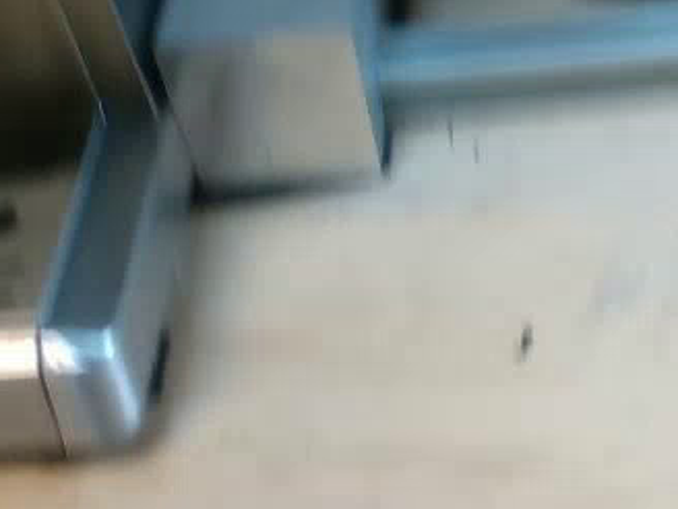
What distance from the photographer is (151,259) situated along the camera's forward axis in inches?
18.87

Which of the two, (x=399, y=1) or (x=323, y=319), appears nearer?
(x=323, y=319)

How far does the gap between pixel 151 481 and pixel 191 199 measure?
0.154 m

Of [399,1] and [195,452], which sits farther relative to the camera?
[399,1]

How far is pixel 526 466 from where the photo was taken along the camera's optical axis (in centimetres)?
42.5

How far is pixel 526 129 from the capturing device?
557mm

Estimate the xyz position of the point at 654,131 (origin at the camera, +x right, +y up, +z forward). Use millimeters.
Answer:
(135, 53, 540)

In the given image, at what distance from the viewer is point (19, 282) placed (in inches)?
18.08

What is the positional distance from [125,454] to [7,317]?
0.217 feet

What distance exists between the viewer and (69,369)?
16.70 inches

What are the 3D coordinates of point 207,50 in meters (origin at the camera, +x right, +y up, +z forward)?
(-0.051, 0.079, 0.507)

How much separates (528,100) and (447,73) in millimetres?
39

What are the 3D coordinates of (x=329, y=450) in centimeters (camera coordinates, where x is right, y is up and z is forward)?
(-0.3, -7.0, 44.7)

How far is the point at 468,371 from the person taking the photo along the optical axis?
0.462 metres

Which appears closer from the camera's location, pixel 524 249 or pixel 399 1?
pixel 524 249

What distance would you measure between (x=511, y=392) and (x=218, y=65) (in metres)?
0.176

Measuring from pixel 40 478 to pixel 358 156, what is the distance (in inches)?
7.20

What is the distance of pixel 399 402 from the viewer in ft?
1.500

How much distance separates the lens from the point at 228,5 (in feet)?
1.706

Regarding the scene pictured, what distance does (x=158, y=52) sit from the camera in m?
0.512

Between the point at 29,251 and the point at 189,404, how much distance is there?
0.080 m
